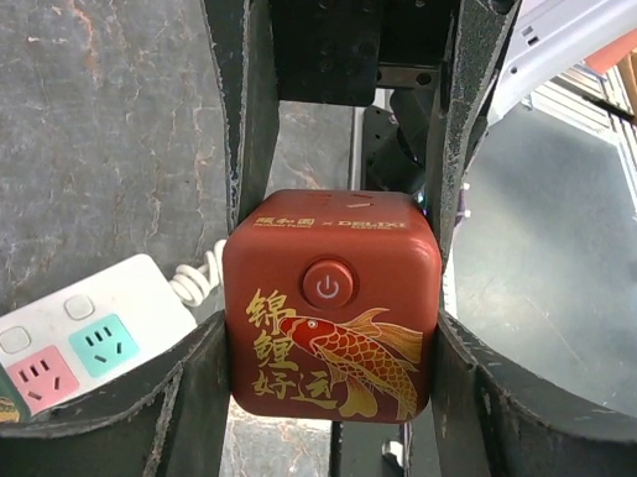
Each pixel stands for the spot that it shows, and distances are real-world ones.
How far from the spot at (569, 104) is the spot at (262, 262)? I get 0.876 m.
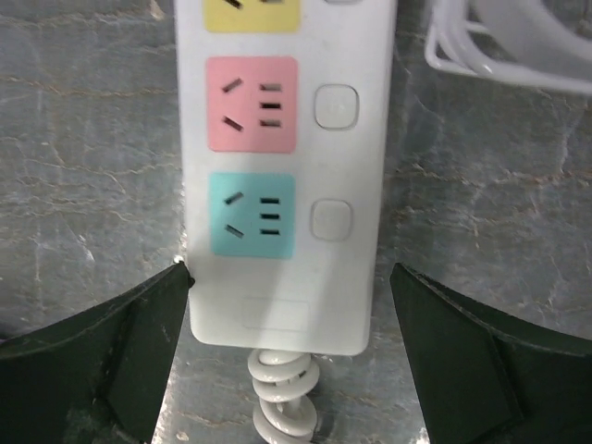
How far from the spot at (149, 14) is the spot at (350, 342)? I get 0.166 m.
